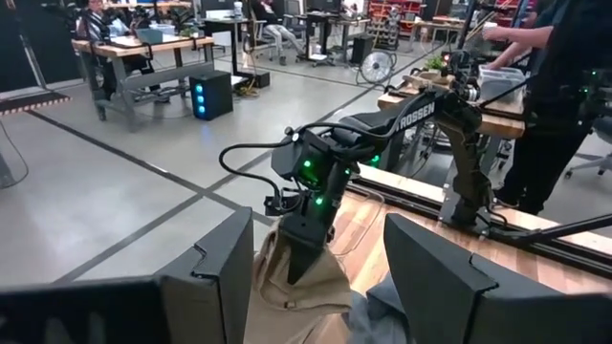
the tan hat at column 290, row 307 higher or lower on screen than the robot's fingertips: lower
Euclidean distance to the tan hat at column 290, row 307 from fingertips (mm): 443
